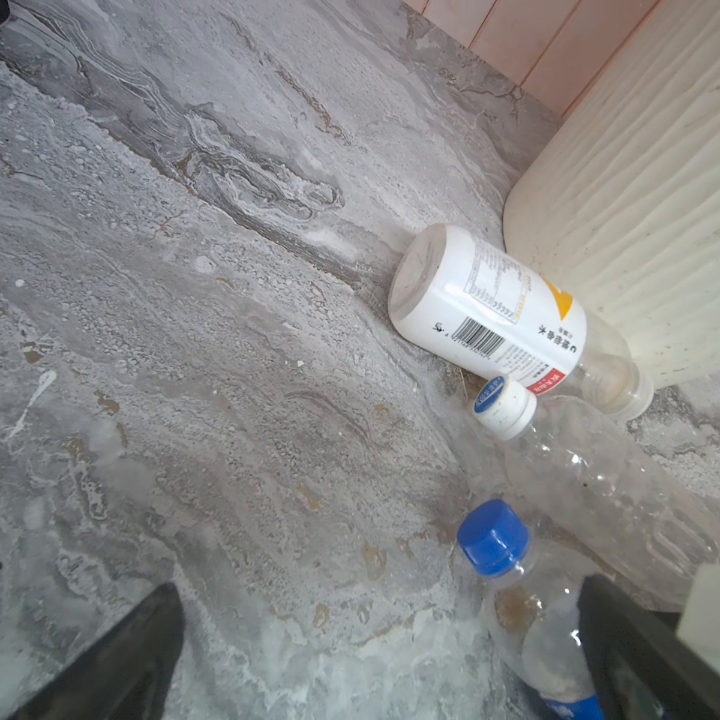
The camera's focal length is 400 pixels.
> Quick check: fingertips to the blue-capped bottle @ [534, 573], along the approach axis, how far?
6.9 cm in the pointing direction.
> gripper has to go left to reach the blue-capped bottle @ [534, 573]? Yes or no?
no
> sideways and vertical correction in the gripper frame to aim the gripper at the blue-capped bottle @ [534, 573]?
You'd move 7.5 cm to the right and 7.9 cm down.
